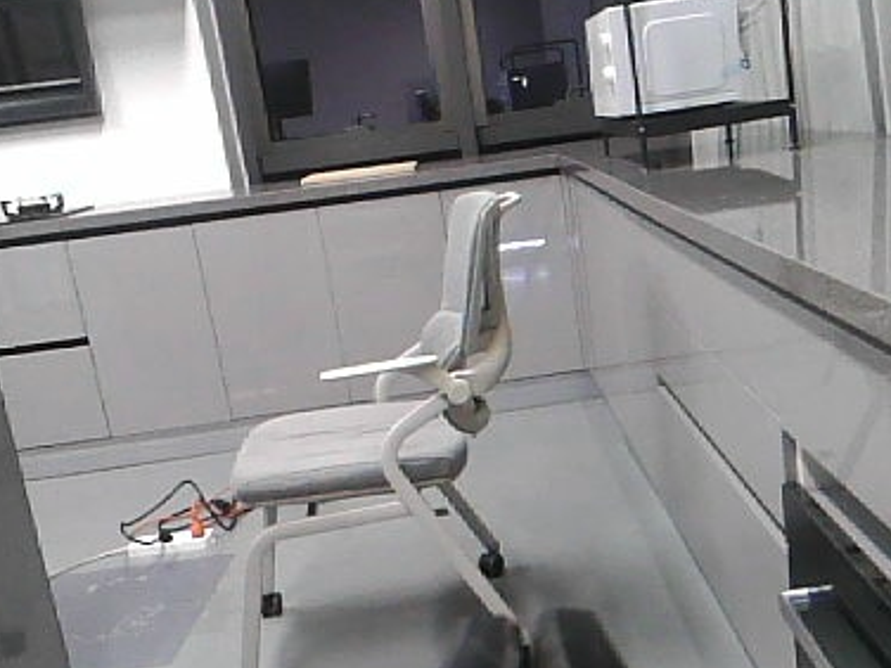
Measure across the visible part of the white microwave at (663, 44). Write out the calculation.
True size ≈ 24.2 cm
Edges: (658, 1), (673, 109)
Apparent size = √((673 - 658)² + (109 - 1)²) = 109 px
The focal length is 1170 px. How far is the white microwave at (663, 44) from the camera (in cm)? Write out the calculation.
Depth = focal length × true size / apparent size = 1170 × 24.2 / 109 = 259.8 cm
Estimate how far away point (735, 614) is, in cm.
194.5
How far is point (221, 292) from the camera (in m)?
3.93
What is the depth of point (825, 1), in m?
3.01
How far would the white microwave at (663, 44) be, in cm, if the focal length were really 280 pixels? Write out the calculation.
Depth = focal length × true size / apparent size = 280 × 24.2 / 109 = 62.2 cm
